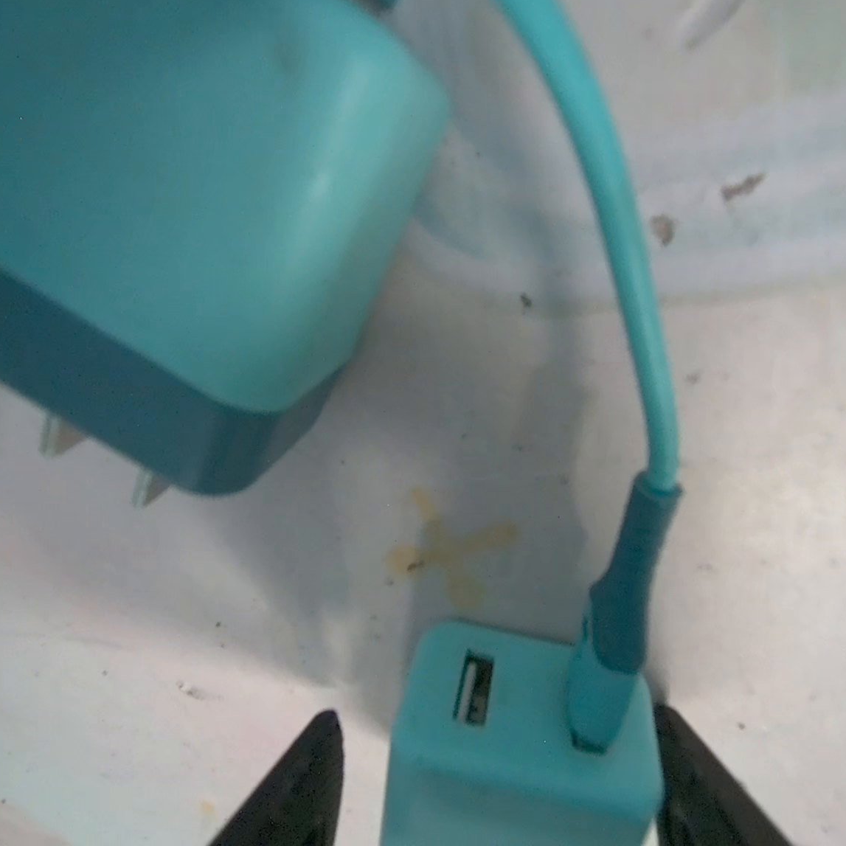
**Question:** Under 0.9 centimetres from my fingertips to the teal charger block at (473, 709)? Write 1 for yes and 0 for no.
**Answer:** 0

